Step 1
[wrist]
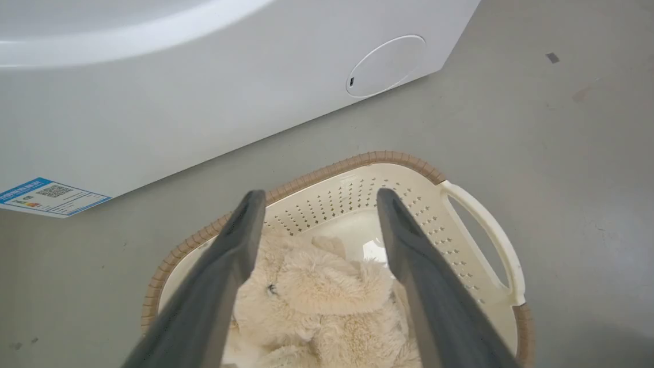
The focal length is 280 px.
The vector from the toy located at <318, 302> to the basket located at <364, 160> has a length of 13.4cm.
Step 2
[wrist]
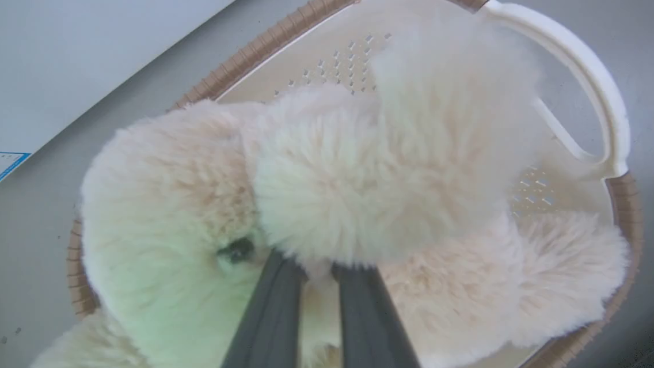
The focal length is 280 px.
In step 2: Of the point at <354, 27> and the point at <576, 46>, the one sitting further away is the point at <354, 27>.
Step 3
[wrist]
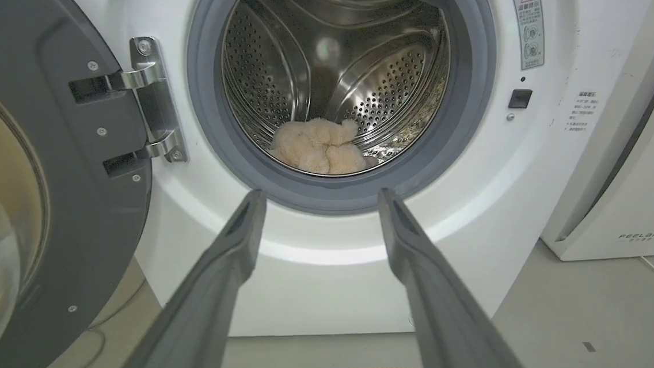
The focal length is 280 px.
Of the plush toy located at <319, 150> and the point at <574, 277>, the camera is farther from the point at <574, 277>.
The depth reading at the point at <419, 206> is 40.6cm.
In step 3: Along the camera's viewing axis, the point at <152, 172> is 34.5cm out.
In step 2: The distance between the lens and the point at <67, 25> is 20.3cm.
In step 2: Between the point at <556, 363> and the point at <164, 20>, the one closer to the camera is the point at <556, 363>.
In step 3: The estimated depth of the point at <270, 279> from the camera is 45.2cm.
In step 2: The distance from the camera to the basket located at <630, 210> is 14.6cm.
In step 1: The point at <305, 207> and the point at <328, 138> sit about 17.2cm from each other.
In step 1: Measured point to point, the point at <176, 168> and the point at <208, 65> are 20.2cm apart.
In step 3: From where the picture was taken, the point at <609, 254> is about 71.5cm away.
